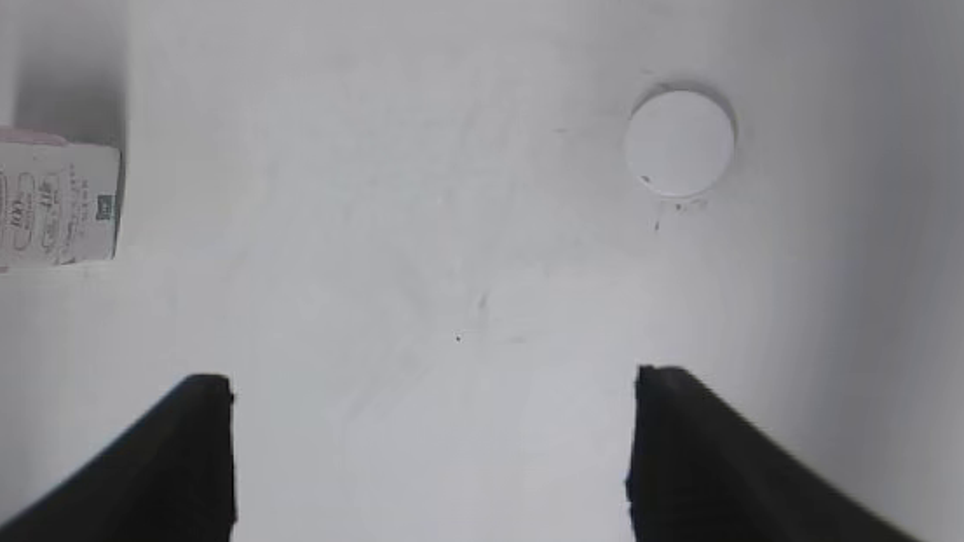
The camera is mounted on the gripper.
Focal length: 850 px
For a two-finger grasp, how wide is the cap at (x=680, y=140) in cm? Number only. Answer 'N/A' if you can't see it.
4.2

